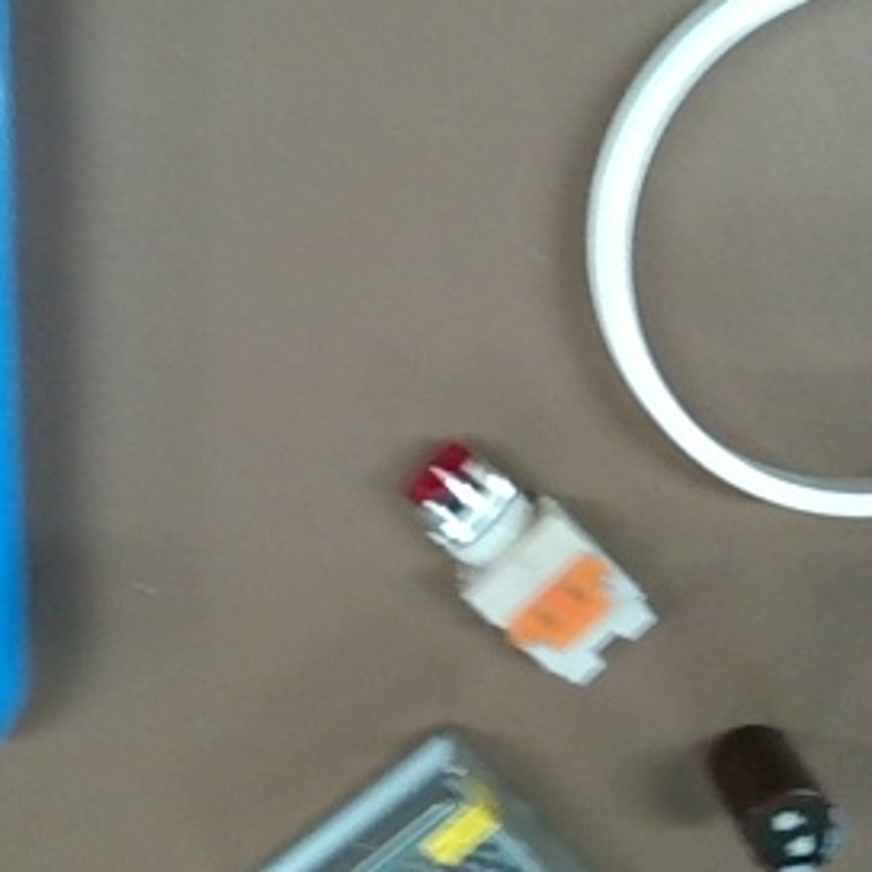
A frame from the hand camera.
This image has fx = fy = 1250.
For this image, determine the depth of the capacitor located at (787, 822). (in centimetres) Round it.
37cm.

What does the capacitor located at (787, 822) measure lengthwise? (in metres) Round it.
0.05m.

